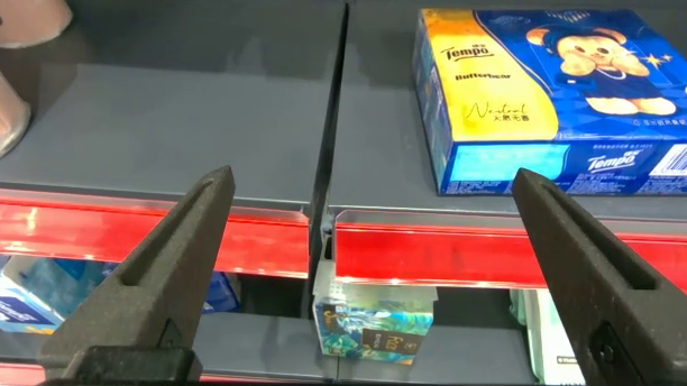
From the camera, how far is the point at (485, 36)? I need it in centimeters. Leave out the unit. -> 24.8
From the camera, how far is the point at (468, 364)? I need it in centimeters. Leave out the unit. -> 56.2
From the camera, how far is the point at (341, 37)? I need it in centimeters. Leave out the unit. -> 36.0
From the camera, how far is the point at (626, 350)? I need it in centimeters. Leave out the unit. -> 7.0
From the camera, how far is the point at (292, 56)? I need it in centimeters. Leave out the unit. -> 32.8
